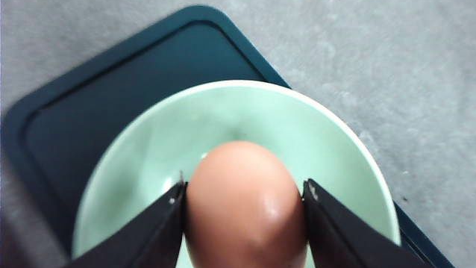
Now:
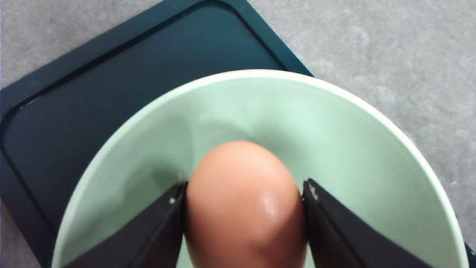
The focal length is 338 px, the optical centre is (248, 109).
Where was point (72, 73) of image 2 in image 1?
[83, 83]
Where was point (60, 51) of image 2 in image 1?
[71, 64]
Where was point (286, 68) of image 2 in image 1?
[265, 78]
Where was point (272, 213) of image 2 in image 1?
moved
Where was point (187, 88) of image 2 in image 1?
[181, 94]
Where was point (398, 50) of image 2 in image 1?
[359, 61]
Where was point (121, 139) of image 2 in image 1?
[130, 134]
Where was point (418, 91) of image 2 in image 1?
[376, 95]
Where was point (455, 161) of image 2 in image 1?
[406, 154]
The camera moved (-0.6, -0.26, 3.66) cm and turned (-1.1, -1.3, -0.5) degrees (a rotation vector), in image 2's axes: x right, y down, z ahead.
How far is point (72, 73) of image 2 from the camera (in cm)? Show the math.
Match in image 1: (83, 83)
Lens distortion: small
With the camera's turn undone = (83, 83) rotated by (1.1, 1.3, 0.5) degrees = (92, 75)
Shift in x = 92 - 72 = 20 px
Pixels from centre = 92 - 248 = -156 px
Depth = (focal length * move right - pixels from centre * move ahead) / shift = (338 * (-0.6) - (-156) * 3.66) / 20 = (-202.8 - (-570.96)) / 20 = 368.16 / 20 = 18.4 cm
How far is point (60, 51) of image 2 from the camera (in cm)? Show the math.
Match in image 1: (71, 64)
Lens distortion: small
With the camera's turn undone = (71, 64) rotated by (1.1, 1.3, 0.5) degrees = (81, 56)
Shift in x = 81 - 60 = 21 px
Pixels from centre = 81 - 248 = -167 px
Depth = (focal length * move right - pixels from centre * move ahead) / shift = (338 * (-0.6) - (-167) * 3.66) / 21 = (-202.8 - (-611.22)) / 21 = 408.42 / 21 = 19.4 cm
